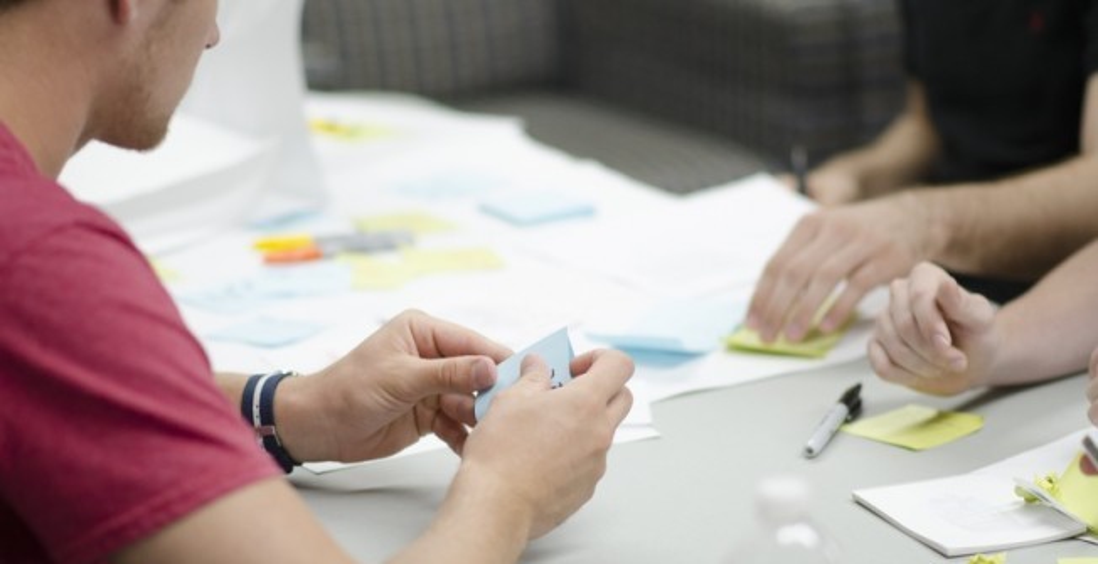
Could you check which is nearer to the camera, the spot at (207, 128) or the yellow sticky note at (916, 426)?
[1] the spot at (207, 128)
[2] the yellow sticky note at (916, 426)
[2] the yellow sticky note at (916, 426)
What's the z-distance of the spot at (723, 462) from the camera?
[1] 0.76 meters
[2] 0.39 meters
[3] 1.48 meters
[3] 1.48 meters
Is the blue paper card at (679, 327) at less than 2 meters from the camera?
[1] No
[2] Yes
[2] Yes
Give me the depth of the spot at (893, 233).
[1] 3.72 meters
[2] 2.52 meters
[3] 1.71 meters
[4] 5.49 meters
[3] 1.71 meters
